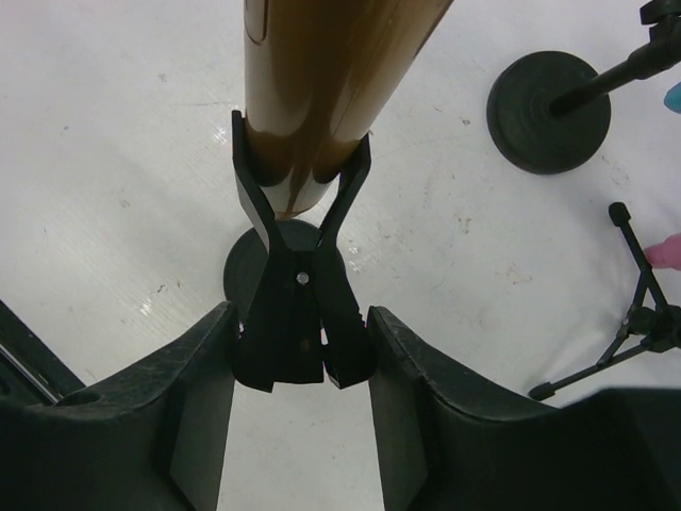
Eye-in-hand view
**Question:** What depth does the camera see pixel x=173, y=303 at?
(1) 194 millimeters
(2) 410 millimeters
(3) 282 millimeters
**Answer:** 2

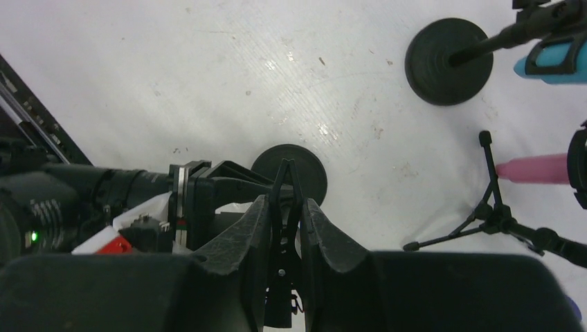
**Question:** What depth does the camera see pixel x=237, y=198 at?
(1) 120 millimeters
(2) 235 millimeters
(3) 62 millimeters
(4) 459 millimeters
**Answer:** 2

